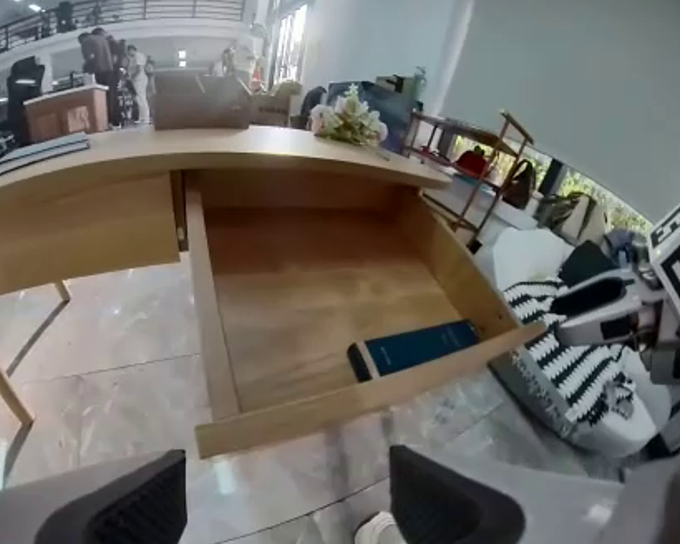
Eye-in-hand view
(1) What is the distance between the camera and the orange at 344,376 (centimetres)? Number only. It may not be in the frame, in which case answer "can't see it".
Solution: can't see it
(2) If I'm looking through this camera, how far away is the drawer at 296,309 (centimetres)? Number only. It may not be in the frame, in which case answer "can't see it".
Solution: 24.7
